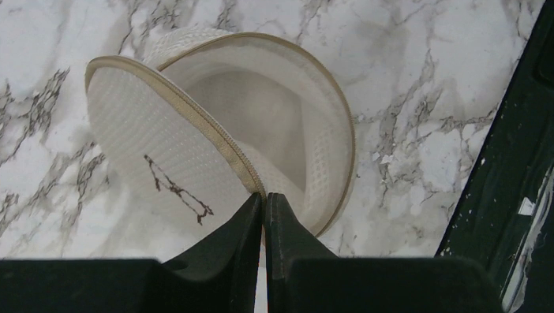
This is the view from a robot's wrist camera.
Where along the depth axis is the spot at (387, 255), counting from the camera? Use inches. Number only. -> 12
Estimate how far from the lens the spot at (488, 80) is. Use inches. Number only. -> 13
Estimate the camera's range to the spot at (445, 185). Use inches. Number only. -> 12
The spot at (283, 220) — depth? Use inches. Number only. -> 4
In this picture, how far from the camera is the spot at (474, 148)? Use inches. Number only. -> 12
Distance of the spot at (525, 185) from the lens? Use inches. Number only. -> 12
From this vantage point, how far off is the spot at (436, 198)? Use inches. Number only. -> 12
